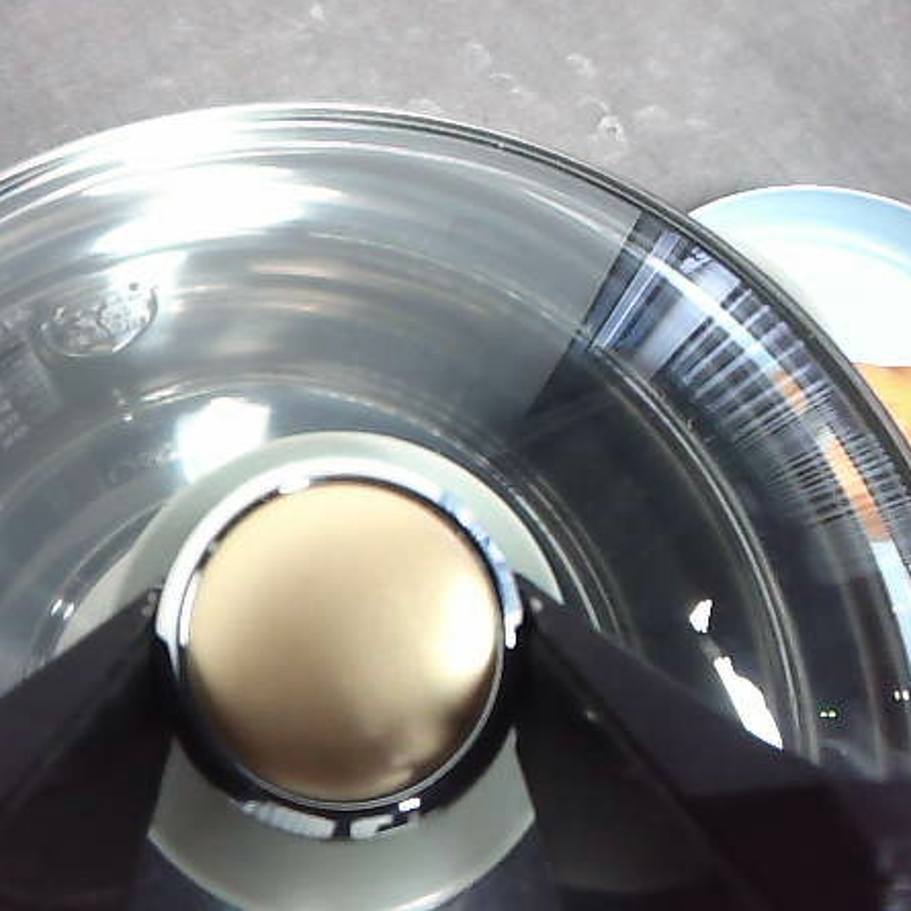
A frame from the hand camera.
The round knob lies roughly 2.9 centimeters from the fingertips.
